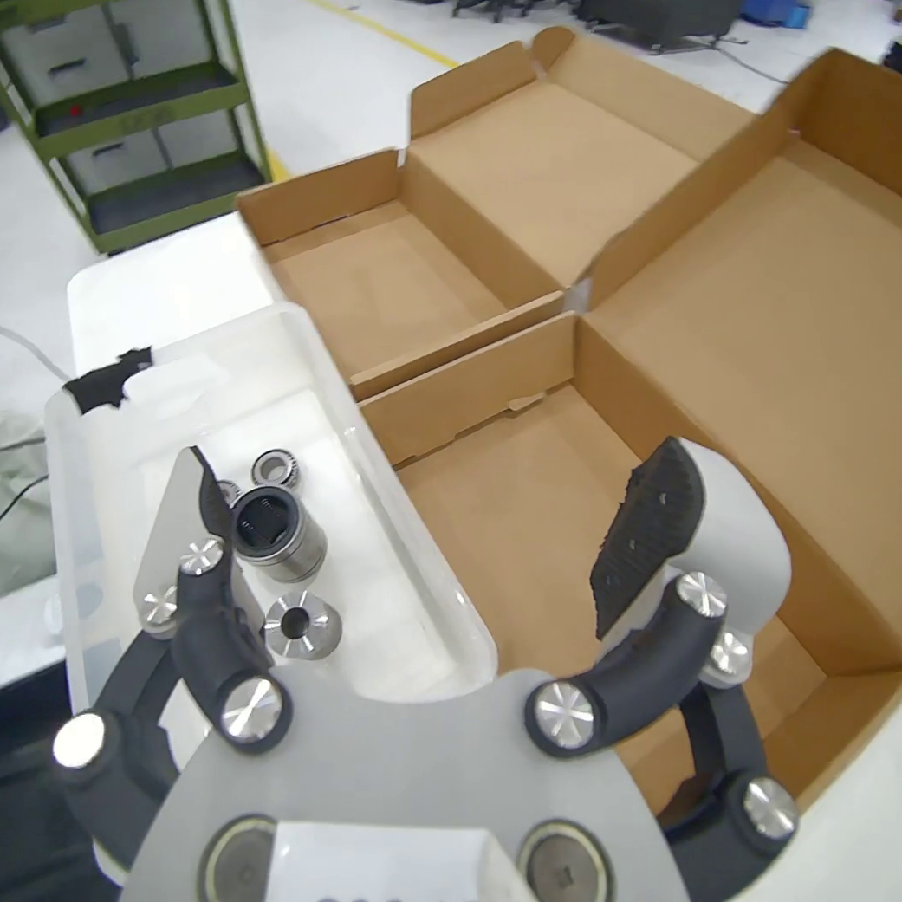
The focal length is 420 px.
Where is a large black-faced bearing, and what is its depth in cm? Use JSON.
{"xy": [278, 538], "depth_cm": 26.3}
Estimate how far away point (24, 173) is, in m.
1.871
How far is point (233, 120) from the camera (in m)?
1.464
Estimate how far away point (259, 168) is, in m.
1.425
